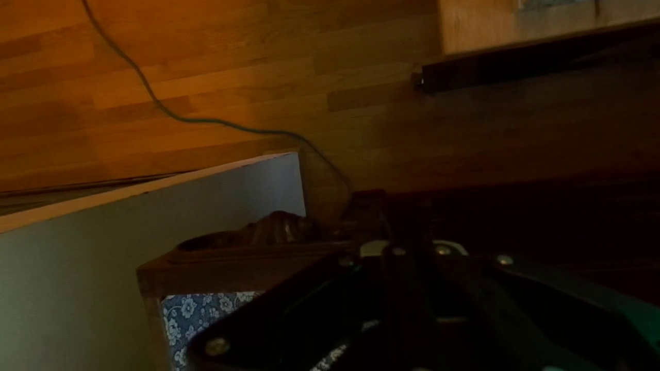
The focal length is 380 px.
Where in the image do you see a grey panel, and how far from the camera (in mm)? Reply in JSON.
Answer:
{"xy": [102, 288], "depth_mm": 442}

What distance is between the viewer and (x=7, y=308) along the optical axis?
342 millimetres

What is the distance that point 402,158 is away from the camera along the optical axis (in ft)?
3.759

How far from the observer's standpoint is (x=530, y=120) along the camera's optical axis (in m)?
1.054

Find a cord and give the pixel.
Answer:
[227,123]

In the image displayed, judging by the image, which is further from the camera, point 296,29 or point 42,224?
point 296,29

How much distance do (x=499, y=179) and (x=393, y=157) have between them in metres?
0.312

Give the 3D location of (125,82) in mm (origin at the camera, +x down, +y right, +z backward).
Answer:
(-359, -709, -1298)

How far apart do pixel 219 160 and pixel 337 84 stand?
1.526 ft

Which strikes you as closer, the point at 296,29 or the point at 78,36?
the point at 296,29

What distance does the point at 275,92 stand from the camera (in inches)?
46.83

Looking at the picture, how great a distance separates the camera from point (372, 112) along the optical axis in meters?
1.139

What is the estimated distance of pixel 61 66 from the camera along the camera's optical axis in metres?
1.349

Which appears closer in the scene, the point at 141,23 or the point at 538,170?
the point at 538,170

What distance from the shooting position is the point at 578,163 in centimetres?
105.0

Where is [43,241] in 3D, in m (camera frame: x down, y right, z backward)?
(0.054, -0.287, -0.377)

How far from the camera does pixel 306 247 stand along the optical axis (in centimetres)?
22.7

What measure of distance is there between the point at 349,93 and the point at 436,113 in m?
0.264

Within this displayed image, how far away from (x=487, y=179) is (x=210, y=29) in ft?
3.189
